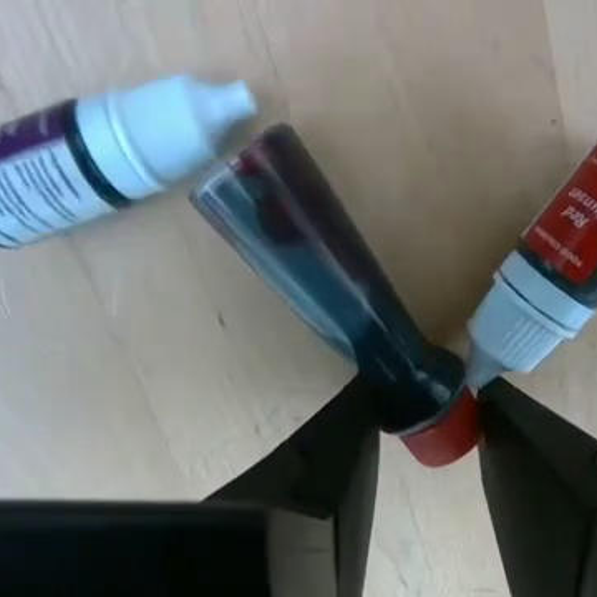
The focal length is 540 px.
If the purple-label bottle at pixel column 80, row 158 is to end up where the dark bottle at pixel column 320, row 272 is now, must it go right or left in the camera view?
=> right
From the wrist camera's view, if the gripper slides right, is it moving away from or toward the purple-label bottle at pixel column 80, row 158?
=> away from
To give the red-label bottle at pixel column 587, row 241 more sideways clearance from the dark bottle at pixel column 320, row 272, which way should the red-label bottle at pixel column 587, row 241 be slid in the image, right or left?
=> right
